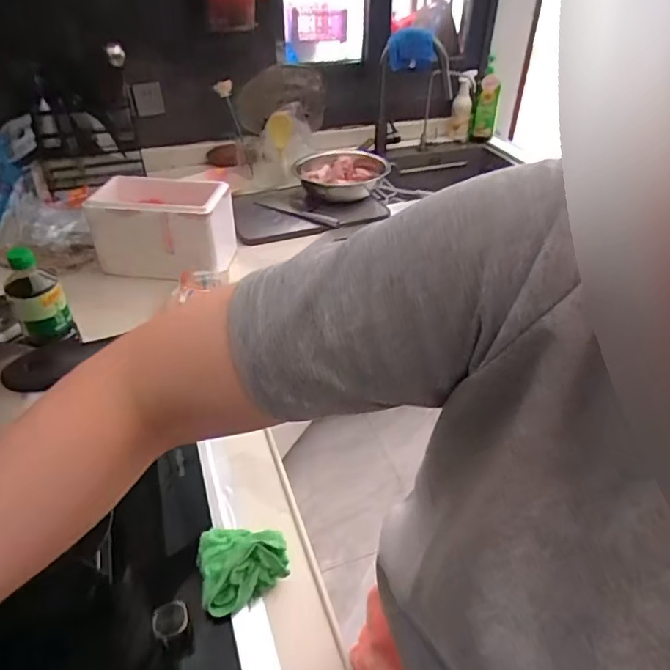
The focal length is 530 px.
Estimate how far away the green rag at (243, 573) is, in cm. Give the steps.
Edge pixels: (199, 572), (290, 572)
Real size ≈ 11.2 cm
Size in the image = 290 − 199 = 91 px
Depth = focal length × real size / size in the image = 530 × 11.2 / 91 = 65.2 cm
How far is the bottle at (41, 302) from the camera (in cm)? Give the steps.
Edge pixels: (13, 246), (56, 341)
Real size ≈ 16.0 cm
Size in the image = √((56 − 13)² + (341 − 246)²) = 104 px
Depth = focal length × real size / size in the image = 530 × 16.0 / 104 = 81.5 cm
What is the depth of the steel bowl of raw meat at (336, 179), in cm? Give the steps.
Edge pixels: (293, 169), (390, 169)
Real size ≈ 29.2 cm
Size in the image = 390 − 293 = 97 px
Depth = focal length × real size / size in the image = 530 × 29.2 / 97 = 159.5 cm
